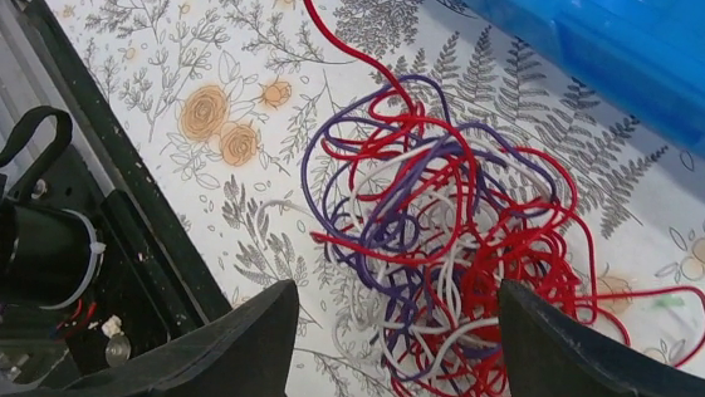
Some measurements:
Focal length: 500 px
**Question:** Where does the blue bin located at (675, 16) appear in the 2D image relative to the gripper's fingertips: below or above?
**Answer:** Above

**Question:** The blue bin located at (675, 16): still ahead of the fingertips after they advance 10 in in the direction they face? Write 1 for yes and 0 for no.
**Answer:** 0

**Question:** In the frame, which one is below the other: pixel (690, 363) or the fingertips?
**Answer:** Pixel (690, 363)

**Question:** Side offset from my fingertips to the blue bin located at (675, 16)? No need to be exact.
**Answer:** Right: 13 cm

